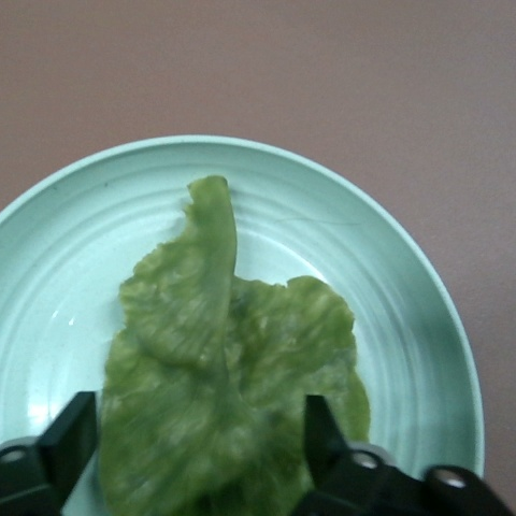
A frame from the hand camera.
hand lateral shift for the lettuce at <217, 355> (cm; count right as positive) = 0.7
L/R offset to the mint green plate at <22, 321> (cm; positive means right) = -6.7
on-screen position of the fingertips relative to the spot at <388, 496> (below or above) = above
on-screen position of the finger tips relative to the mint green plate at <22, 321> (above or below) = below
